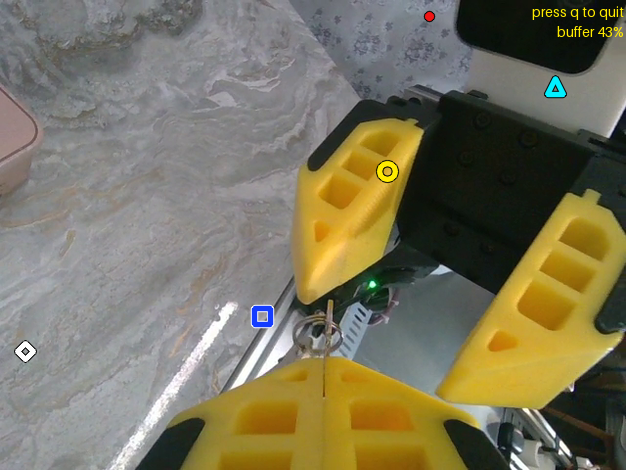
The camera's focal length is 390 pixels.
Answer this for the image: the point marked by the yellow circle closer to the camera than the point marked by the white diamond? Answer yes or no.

yes

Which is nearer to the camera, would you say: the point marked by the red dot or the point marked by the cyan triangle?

the point marked by the cyan triangle

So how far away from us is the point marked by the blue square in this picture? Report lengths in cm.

43 centimeters

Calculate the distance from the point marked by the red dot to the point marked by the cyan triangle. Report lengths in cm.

52 centimeters

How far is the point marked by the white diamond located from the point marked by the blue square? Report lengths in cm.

21 centimeters

